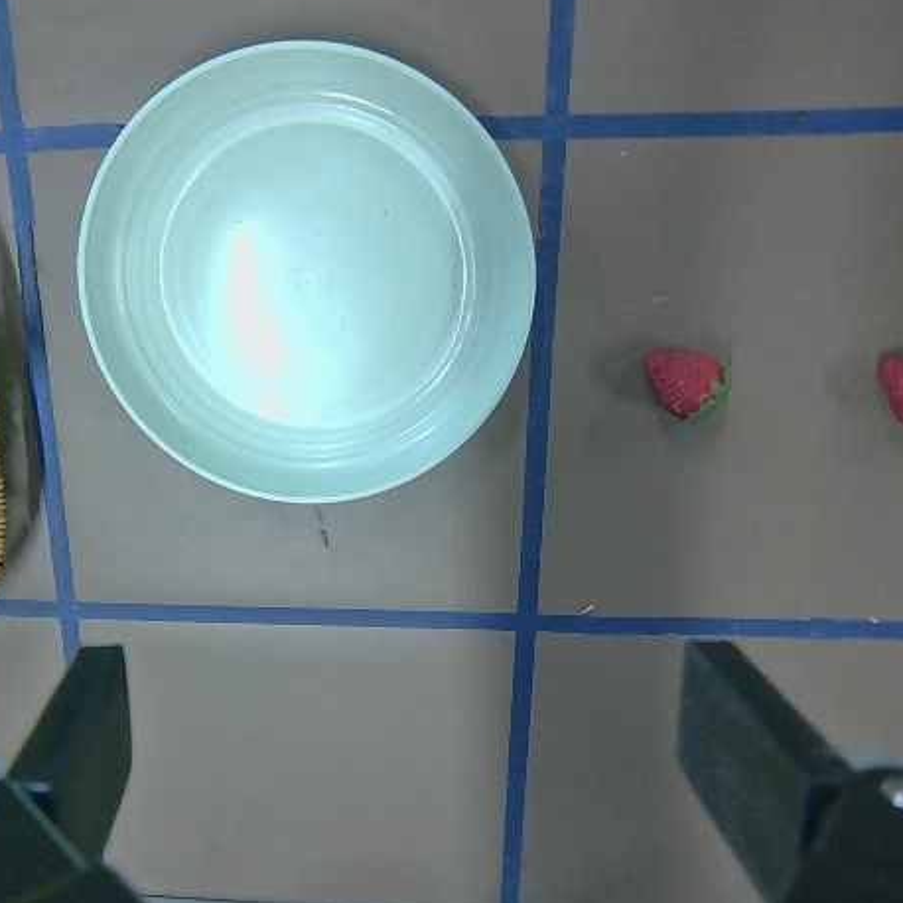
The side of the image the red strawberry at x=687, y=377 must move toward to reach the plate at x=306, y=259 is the left.
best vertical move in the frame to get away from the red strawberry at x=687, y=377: down
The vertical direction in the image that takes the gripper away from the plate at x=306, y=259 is down.
